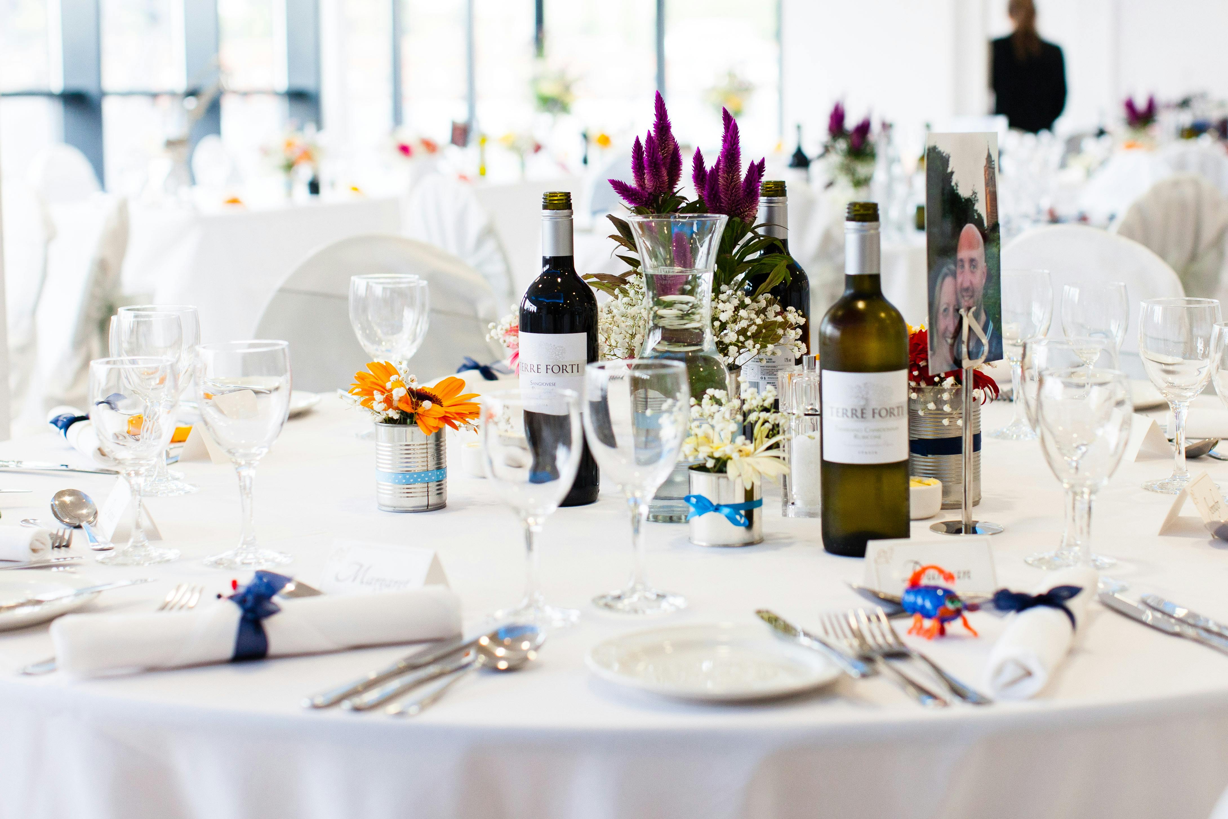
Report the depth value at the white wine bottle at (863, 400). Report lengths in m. 1.57
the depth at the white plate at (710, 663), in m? 1.37
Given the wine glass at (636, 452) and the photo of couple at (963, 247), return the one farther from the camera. photo of couple
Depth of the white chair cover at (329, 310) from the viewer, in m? 3.00
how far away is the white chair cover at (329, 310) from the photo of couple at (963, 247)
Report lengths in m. 1.51
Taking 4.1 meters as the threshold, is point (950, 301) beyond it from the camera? nope
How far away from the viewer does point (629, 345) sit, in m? 1.88
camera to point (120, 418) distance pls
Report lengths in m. 1.65
